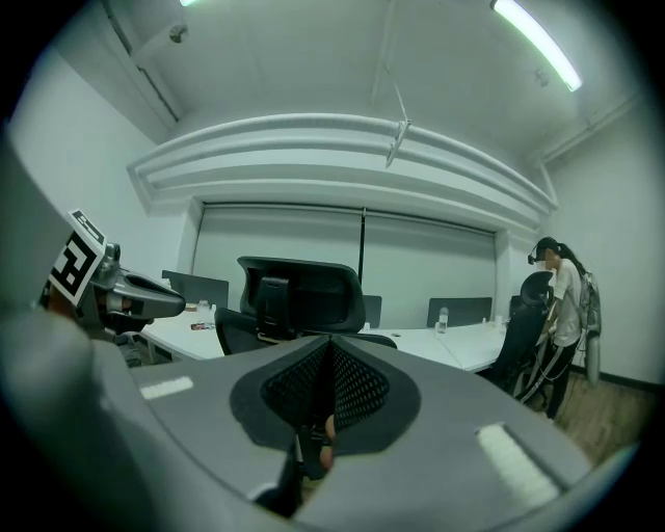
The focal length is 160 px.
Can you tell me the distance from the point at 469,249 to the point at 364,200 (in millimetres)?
1249

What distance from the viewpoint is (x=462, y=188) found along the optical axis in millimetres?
1122

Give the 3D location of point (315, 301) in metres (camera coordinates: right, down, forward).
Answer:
(-0.041, 0.089, 0.346)

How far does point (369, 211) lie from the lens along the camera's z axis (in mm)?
1382

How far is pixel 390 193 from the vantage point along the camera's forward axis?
4.059 ft

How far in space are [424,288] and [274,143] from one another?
168.3 cm

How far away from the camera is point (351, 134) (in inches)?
34.82

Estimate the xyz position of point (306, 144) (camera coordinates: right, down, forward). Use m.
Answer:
(-0.187, -0.795, 0.909)

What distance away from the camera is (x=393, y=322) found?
1.28 meters

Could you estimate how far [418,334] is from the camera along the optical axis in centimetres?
94.8

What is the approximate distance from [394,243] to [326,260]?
24.76 inches

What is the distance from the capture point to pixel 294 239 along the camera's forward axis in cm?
136.4

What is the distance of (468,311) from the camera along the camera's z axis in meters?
1.04

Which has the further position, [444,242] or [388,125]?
[444,242]

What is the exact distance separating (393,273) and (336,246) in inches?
22.00

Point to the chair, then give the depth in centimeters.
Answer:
[302,295], 34.1 centimeters

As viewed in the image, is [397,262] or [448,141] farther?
[397,262]

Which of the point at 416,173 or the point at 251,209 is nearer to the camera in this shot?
the point at 416,173
